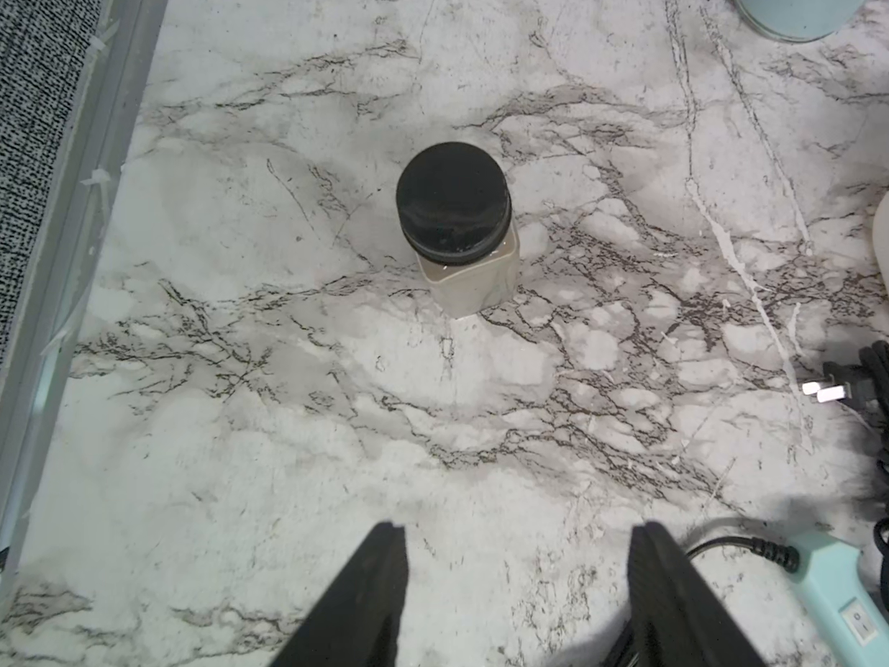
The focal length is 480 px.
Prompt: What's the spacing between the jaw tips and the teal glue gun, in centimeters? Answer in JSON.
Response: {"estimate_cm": 23.1}

